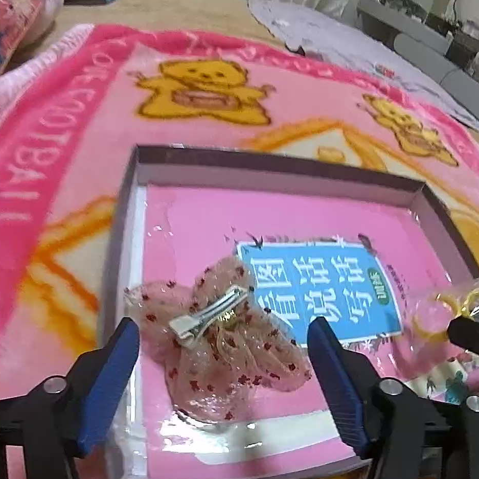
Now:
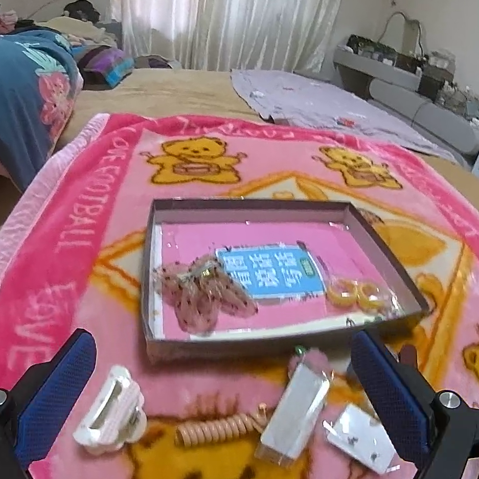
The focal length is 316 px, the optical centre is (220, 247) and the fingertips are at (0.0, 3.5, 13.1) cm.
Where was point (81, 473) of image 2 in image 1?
out of view
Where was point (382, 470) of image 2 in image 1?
out of view
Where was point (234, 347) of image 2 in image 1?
[270, 478]
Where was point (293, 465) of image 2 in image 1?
out of view
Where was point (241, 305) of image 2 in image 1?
[284, 372]
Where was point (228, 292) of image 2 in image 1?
[267, 353]
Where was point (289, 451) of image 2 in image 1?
out of view
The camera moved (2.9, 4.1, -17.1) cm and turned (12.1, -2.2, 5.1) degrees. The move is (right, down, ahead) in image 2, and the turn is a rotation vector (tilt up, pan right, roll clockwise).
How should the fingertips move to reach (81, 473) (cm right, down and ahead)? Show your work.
In image 1: out of view, so can't triangulate
Depth by eye ≈ 17.7 cm
Right of the camera ≈ -10.6 cm
Down from the camera ≈ 17.2 cm
From the fingertips = (right, down, depth) - fingertips = (-10.6, 17.2, 17.7) - (0.0, 3.5, 13.1) = (-10.6, 13.7, 4.6) cm
Between the fingers? no
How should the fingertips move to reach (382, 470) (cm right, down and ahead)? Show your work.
In image 1: out of view, so can't triangulate
Depth by eye ≈ 18.2 cm
Right of the camera ≈ 13.1 cm
Down from the camera ≈ 18.1 cm
From the fingertips = (right, down, depth) - fingertips = (13.1, 18.1, 18.2) - (0.0, 3.5, 13.1) = (13.1, 14.6, 5.1) cm
Between the fingers? no
